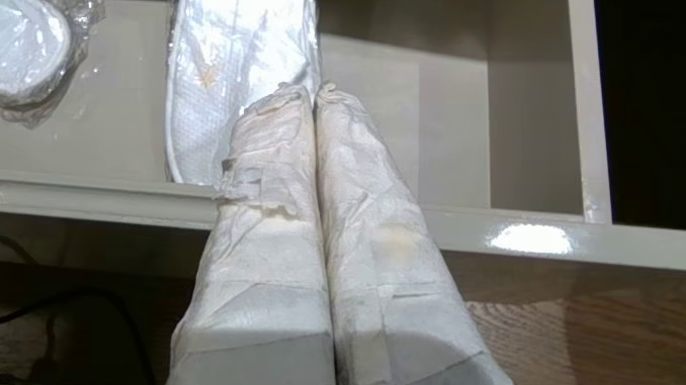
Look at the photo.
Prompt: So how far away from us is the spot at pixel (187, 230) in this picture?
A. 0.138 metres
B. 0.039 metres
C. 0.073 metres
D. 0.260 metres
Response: D

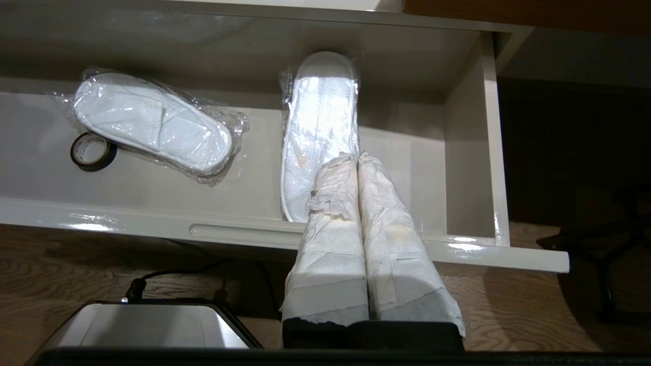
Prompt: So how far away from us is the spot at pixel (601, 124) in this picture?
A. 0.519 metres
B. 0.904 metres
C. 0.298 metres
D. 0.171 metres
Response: B

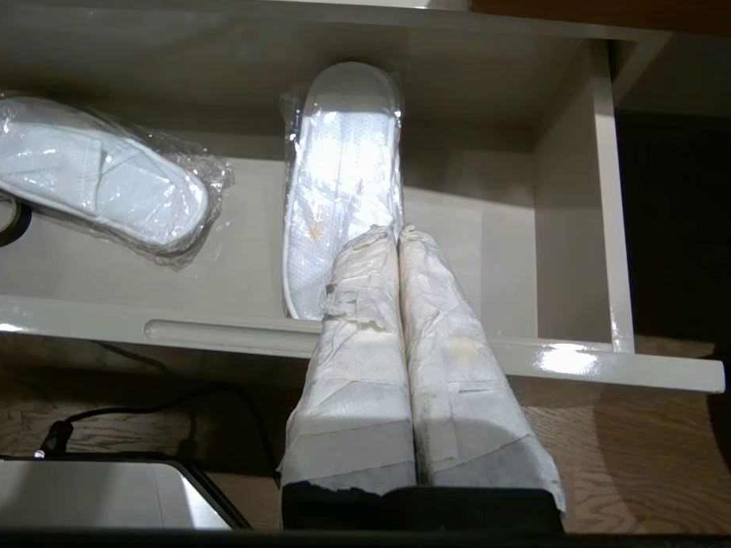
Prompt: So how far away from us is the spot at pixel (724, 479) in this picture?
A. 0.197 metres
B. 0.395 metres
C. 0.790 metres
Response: C

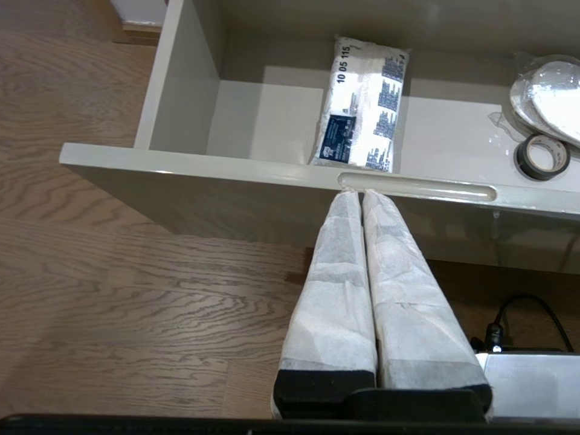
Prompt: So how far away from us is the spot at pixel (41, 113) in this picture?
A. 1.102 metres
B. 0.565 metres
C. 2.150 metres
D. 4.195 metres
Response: A

